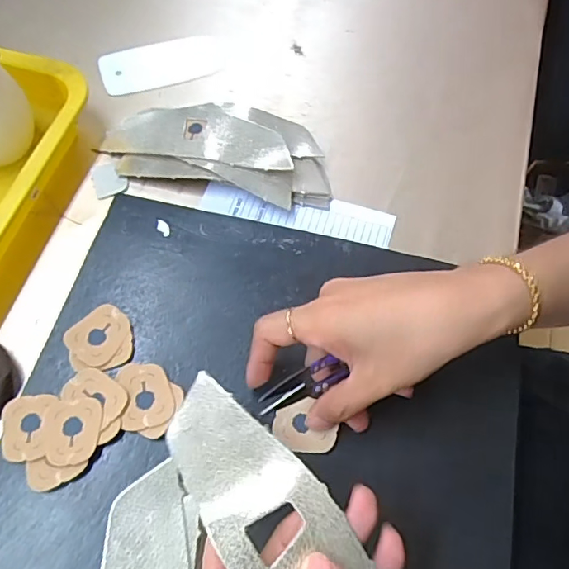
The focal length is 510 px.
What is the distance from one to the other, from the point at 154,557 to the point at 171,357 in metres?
0.114

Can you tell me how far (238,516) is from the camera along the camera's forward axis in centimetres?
21.2

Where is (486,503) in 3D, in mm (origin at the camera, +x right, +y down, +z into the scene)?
(119, 129, 304)

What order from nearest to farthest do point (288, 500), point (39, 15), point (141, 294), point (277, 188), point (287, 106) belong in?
1. point (288, 500)
2. point (141, 294)
3. point (277, 188)
4. point (287, 106)
5. point (39, 15)

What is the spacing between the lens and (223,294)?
35.4 cm

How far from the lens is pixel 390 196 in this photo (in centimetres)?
42.0

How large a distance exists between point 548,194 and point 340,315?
989 mm

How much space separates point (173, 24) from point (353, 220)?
263 mm

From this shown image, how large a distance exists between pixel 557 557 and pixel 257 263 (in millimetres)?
263

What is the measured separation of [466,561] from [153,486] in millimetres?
181

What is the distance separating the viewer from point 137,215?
37.4 centimetres

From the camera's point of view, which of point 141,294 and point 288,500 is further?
point 141,294

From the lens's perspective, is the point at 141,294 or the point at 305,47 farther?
the point at 305,47

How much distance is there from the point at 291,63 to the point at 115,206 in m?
0.223

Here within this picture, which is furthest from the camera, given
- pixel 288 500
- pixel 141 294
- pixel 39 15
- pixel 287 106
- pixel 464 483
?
pixel 39 15

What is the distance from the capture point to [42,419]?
0.308 metres

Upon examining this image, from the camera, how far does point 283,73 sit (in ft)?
1.540

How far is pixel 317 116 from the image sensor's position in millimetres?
450

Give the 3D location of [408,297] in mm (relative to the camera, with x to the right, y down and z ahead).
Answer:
(66, 7, 274)

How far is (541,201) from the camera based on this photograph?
3.462 feet

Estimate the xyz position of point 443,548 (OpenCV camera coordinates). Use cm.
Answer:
(9.1, 15.2, 29.7)

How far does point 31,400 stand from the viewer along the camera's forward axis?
31.4 cm
